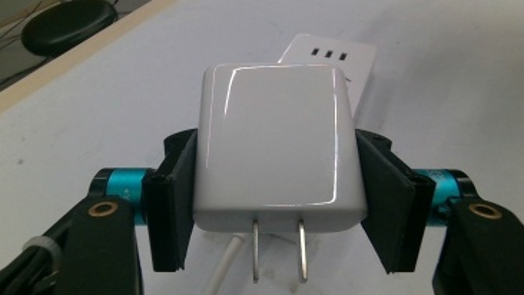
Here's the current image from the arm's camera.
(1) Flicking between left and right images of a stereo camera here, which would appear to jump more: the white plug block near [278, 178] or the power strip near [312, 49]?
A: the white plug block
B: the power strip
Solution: A
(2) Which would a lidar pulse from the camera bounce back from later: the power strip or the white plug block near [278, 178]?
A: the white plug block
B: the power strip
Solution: B
